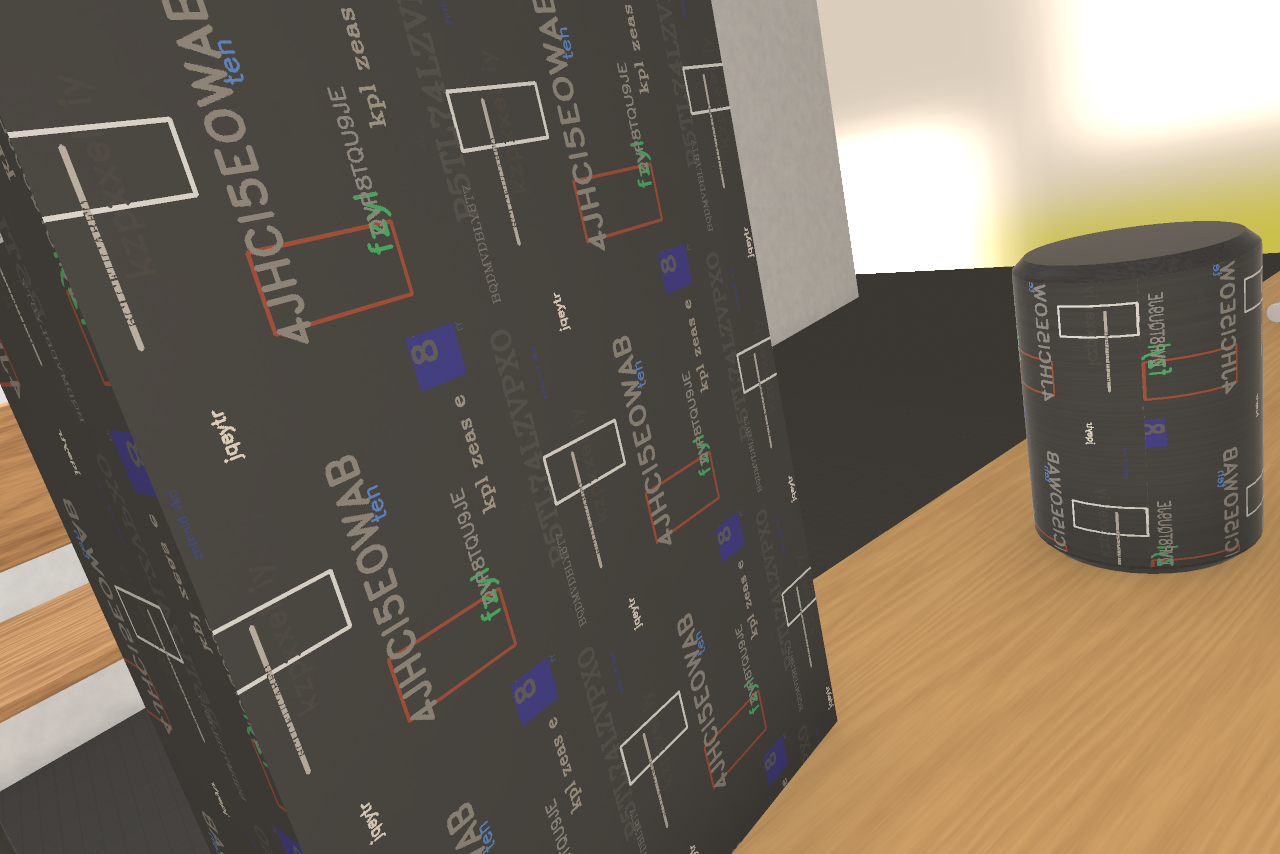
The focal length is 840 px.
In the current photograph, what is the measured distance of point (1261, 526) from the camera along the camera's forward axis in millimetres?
292

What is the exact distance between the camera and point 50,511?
165.4 cm

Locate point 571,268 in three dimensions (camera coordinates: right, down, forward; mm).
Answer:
(-14, -31, 167)

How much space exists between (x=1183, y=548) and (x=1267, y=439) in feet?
0.434

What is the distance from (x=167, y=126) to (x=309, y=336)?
0.033 meters

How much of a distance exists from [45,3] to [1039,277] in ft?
0.901

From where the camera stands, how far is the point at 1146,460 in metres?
0.277

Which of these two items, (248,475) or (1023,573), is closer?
(248,475)

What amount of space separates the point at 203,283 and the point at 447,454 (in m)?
0.047

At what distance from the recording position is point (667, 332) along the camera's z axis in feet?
0.623

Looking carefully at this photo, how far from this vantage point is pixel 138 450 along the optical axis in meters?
0.111

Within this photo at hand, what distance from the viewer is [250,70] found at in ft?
0.393

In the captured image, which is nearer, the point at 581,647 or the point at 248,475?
the point at 248,475

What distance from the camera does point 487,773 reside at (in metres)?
0.156

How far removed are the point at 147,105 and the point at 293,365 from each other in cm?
3.8

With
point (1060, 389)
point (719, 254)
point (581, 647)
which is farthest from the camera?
point (1060, 389)

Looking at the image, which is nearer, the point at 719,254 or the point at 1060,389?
the point at 719,254

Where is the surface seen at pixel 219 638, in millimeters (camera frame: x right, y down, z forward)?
(-59, 30, 119)

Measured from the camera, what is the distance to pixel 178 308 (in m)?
0.114

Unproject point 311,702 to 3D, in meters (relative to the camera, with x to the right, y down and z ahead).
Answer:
(-0.050, 0.042, 0.130)

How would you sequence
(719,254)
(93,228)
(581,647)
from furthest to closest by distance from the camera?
(719,254)
(581,647)
(93,228)

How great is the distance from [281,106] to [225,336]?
0.035 metres

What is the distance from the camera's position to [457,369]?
14.8 centimetres
